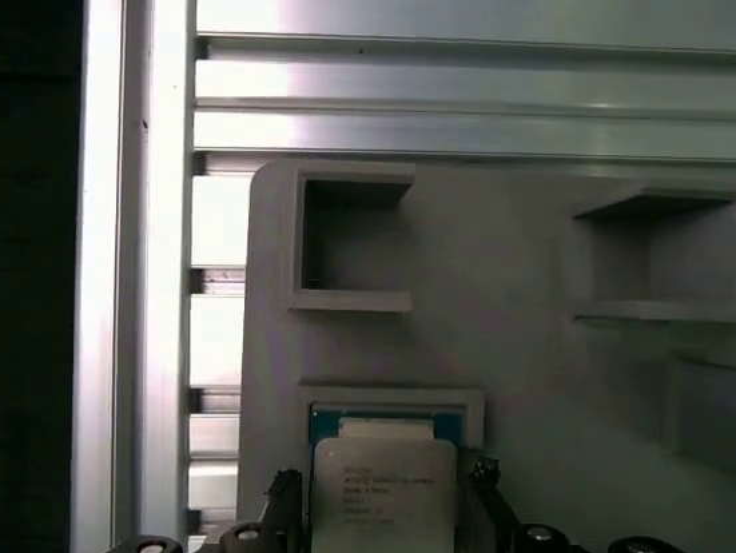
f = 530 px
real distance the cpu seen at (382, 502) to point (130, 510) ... 8.6 cm
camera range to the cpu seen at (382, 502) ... 15.5 cm
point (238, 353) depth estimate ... 17.6 cm
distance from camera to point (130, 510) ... 17.3 cm
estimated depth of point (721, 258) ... 14.9 cm
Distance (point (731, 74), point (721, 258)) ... 8.9 cm
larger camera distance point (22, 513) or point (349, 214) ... point (22, 513)
